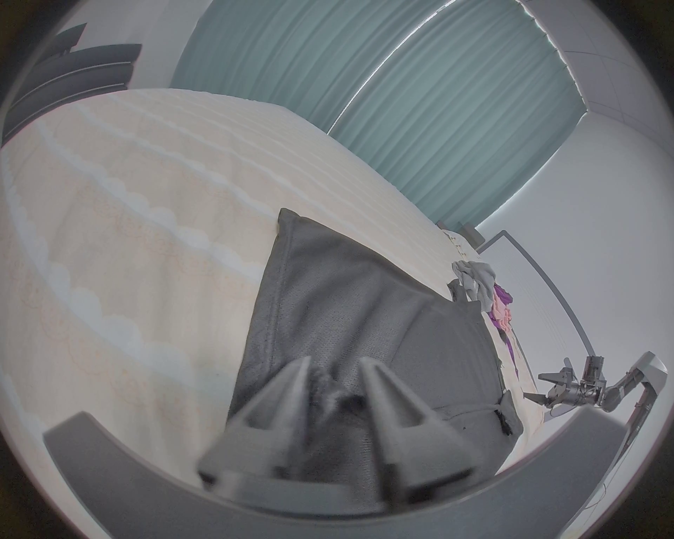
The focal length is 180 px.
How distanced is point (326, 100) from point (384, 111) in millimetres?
434

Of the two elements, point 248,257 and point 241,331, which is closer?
point 241,331

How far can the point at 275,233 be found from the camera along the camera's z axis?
16.4 cm

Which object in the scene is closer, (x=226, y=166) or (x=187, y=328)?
(x=187, y=328)

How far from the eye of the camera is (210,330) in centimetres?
8.4

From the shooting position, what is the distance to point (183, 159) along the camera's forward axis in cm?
13.8

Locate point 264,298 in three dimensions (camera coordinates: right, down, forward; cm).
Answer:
(-4.8, 1.9, 11.7)

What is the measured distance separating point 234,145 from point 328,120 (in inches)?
52.78

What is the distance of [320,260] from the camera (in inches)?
6.60

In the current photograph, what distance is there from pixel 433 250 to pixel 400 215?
159 mm

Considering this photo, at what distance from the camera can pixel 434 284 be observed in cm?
35.2

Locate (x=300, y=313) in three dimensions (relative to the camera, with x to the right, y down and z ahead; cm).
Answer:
(-2.5, 3.1, 12.3)

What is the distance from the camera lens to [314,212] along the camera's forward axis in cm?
22.8

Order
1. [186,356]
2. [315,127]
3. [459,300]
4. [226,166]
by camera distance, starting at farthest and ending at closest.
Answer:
[315,127]
[459,300]
[226,166]
[186,356]

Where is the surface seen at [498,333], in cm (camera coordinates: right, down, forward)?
(70.8, 27.9, 60.6)

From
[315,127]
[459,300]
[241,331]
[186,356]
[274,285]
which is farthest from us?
[315,127]

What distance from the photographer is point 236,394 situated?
0.240ft

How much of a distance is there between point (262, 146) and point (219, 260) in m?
0.26

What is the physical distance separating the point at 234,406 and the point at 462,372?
0.28 metres

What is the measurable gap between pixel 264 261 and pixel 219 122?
32.1cm

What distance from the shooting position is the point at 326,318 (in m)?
0.13

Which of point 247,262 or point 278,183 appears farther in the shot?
point 278,183

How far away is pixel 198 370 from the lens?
69 millimetres
